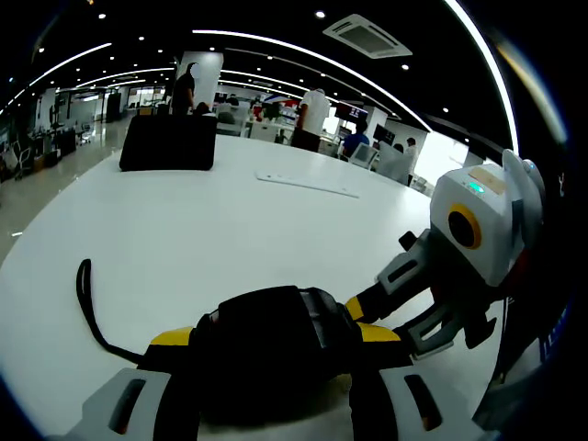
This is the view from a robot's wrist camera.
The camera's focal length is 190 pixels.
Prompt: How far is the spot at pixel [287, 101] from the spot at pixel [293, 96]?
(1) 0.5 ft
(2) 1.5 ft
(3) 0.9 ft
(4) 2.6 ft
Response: 2

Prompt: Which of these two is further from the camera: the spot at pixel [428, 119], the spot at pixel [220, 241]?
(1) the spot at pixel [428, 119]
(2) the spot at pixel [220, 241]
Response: 1

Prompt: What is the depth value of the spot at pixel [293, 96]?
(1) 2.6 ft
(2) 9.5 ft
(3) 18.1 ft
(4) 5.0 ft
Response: 3

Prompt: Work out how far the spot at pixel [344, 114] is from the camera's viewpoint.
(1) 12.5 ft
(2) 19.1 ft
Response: 1

